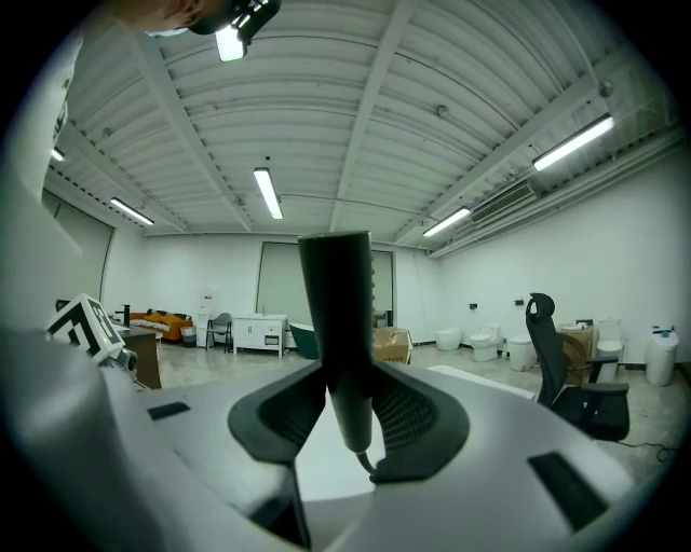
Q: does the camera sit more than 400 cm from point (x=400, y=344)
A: no
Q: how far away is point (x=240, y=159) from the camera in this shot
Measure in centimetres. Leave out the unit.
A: 162
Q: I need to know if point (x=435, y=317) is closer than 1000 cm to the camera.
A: yes
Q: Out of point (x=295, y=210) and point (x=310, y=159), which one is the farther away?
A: point (x=295, y=210)
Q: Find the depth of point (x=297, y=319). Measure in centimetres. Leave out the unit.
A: 349
